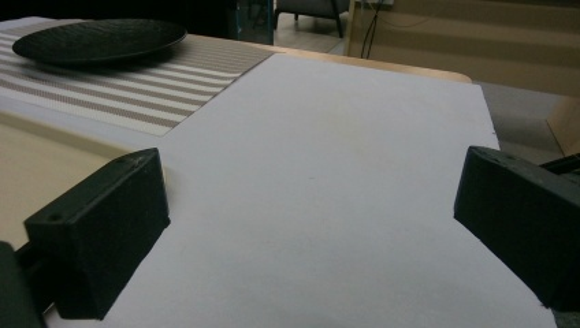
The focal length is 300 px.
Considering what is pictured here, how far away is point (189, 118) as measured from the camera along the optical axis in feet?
0.86

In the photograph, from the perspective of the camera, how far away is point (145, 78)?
0.33 meters

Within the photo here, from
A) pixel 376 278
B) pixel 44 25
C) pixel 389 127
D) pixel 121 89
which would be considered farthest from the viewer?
pixel 44 25

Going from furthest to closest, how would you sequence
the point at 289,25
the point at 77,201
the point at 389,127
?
the point at 289,25, the point at 389,127, the point at 77,201

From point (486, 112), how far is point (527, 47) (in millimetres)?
1225

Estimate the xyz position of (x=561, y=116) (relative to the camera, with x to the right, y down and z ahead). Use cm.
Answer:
(152.5, -26.9, 164.9)

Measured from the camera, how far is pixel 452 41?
1232 millimetres

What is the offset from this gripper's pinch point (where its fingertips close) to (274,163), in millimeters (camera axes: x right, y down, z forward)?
(-20, -9, 104)

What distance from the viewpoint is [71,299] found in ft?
0.20

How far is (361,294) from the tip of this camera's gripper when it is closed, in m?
0.07

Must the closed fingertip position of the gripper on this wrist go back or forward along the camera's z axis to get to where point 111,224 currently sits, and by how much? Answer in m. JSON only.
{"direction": "back", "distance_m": 0.047}

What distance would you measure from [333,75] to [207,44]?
207 mm

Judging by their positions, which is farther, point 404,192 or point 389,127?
point 389,127

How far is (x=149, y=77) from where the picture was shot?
33.7 cm

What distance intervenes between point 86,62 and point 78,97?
6.8cm

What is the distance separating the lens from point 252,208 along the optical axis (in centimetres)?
18.2

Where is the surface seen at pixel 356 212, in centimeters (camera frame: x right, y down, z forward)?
(4.1, 2.9, 18.1)

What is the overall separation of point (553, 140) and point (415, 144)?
188.4cm

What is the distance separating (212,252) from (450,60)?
1426 mm

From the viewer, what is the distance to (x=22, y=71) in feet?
1.15

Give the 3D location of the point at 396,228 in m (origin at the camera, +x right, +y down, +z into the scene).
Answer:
(0.062, 0.037, 0.171)

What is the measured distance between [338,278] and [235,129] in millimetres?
153

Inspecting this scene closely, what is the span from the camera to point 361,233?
168 millimetres

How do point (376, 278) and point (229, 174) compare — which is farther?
point (229, 174)

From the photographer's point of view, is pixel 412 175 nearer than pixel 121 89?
Yes

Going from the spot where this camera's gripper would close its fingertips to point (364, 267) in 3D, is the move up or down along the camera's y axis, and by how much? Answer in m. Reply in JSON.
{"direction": "down", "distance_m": 0.044}

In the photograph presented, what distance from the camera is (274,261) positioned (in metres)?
0.15
